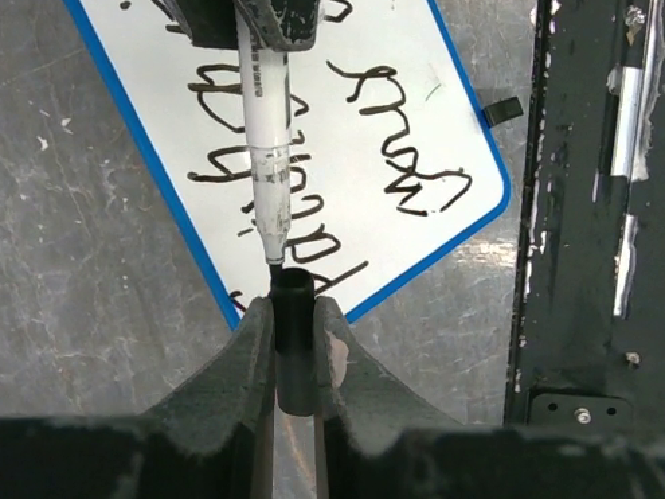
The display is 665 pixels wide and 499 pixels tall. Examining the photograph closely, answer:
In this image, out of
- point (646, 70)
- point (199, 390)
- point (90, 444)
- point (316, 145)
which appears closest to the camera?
point (90, 444)

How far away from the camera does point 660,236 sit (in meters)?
0.399

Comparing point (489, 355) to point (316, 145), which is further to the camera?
point (489, 355)

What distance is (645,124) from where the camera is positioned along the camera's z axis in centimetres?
38.3

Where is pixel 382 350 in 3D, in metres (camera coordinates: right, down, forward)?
(0.036, 0.075, 0.439)

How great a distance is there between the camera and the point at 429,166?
0.343 meters

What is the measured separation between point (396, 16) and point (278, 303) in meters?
0.257

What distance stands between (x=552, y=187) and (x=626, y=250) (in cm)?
6.6

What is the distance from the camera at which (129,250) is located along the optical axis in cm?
43.8

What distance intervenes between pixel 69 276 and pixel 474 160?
317 millimetres

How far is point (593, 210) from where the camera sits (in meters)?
0.401

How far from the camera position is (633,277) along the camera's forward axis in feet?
1.329

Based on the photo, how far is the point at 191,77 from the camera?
0.267 metres

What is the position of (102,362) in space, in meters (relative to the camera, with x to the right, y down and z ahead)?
(-0.187, 0.091, 0.462)

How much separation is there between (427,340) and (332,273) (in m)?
0.161

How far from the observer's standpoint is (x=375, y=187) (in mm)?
320

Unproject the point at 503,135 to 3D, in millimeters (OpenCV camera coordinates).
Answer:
(114, -77, 395)

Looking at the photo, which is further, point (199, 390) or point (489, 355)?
point (489, 355)

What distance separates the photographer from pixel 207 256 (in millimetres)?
266

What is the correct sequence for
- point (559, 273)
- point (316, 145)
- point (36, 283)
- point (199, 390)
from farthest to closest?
point (36, 283)
point (559, 273)
point (316, 145)
point (199, 390)

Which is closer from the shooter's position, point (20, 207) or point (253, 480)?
point (253, 480)

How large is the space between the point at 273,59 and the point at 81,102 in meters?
0.355

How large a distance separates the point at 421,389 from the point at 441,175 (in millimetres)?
177
